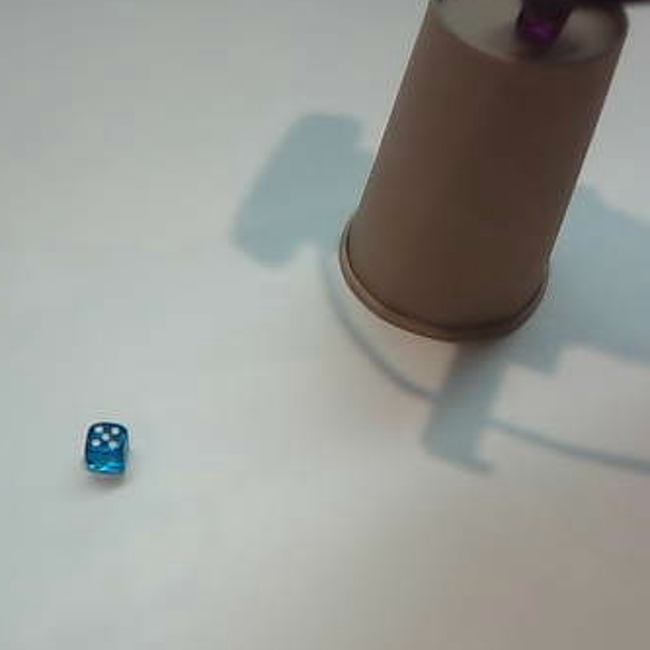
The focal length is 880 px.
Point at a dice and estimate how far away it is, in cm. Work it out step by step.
Pixel: (108, 436)
Opposite edges: (106, 422), (106, 473)
Span in pixels = 473 - 422 = 51 px
Physical span: about 1.5 cm
Distance = focal length * physical span / span in pixels = 880 * 1.5 / 51 = 25.9 cm
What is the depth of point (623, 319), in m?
0.307
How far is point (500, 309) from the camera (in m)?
0.295
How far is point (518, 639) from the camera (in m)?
0.242
